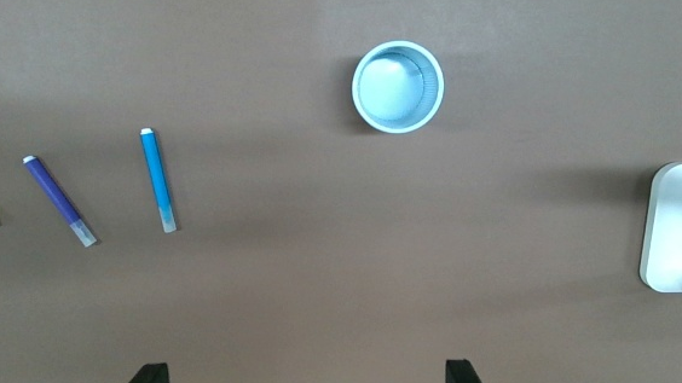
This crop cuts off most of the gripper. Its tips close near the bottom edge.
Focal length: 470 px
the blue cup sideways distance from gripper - right 8.3 cm
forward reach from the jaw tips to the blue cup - 40.6 cm
